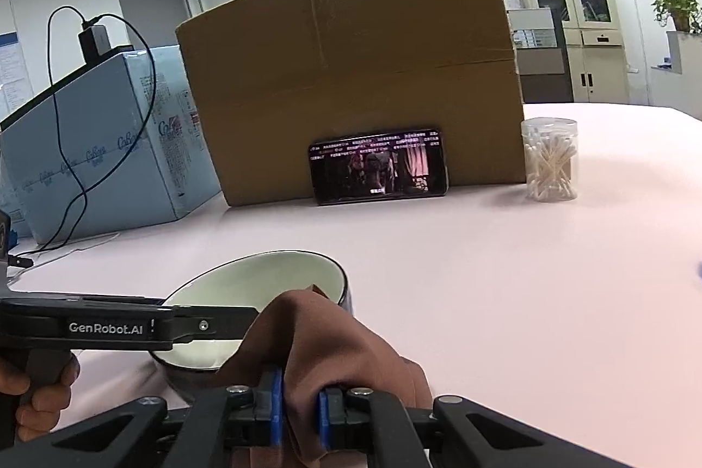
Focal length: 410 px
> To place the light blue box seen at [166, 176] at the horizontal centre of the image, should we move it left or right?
right
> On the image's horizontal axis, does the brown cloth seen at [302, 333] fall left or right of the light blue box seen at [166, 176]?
right
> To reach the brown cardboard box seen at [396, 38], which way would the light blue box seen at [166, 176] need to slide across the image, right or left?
right
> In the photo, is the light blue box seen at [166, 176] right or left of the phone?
left
